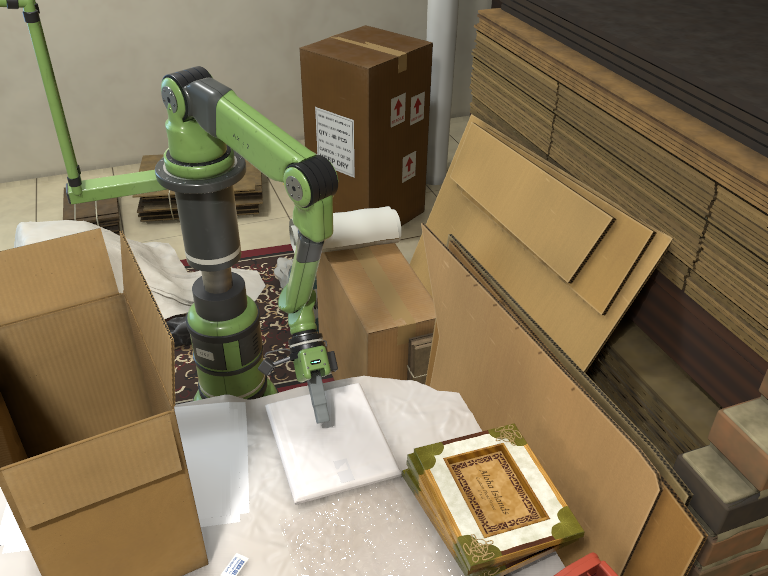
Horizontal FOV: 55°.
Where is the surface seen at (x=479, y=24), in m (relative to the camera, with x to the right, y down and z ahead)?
(0.280, -0.773, 2.150)

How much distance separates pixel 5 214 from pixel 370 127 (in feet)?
5.35

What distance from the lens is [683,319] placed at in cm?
160.5

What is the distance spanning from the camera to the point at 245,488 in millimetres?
1263

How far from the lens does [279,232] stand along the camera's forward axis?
298.6cm

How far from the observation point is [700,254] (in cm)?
148.6

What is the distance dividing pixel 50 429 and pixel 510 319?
815 millimetres

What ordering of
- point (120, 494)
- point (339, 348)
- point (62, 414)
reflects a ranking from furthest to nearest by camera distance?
point (339, 348) > point (62, 414) > point (120, 494)

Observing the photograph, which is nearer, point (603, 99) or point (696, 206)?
point (696, 206)

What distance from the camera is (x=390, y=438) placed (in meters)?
1.36

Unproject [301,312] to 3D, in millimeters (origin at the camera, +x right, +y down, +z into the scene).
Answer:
(-149, 44, 1324)

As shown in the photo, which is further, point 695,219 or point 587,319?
point 587,319

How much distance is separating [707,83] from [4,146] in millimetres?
2908

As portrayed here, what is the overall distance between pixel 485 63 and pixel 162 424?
1594mm

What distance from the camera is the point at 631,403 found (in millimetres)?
1729

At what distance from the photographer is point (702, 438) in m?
1.52

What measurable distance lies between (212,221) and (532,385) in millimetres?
676

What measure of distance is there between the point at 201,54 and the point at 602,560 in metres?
2.85

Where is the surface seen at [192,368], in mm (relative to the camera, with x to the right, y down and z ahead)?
(-603, 254, 2310)

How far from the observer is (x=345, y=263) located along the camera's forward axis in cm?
201.1

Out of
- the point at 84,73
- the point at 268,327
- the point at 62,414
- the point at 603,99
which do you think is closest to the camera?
the point at 62,414

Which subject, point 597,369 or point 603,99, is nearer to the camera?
point 603,99

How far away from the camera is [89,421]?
4.060 feet
